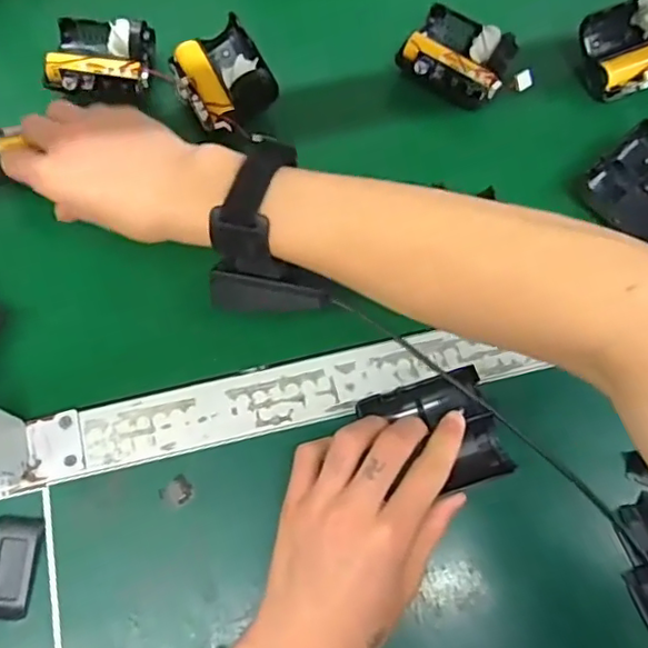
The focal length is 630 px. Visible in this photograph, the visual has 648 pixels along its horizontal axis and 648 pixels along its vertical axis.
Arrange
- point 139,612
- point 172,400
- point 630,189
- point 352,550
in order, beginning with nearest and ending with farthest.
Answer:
point 352,550 → point 139,612 → point 172,400 → point 630,189

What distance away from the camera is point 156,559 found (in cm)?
38.1

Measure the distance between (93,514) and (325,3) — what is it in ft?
2.482

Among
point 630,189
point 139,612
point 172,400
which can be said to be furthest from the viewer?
point 630,189

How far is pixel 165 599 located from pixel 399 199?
267 millimetres

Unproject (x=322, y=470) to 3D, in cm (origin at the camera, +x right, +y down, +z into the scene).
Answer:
(-0.1, 8.1, 35.4)

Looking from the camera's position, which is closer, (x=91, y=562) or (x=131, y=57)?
(x=91, y=562)

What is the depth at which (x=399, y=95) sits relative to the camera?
0.536 m

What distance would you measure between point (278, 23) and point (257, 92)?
0.505m

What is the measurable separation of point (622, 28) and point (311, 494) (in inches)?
17.14

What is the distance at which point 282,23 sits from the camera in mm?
901

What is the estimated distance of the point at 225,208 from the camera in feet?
1.084

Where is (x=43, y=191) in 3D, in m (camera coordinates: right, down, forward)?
(-0.168, -0.079, 0.365)

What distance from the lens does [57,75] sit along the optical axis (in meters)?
0.469

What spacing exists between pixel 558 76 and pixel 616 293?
0.332 metres

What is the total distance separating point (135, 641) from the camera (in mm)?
366

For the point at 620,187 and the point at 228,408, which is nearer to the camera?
the point at 228,408

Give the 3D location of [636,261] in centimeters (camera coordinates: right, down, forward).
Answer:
(13.2, -2.7, 27.5)

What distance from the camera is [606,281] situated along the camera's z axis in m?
0.267

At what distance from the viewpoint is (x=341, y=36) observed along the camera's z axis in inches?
34.86

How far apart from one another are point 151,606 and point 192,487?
2.75 inches

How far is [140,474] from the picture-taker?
394 millimetres

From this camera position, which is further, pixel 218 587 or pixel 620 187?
pixel 620 187
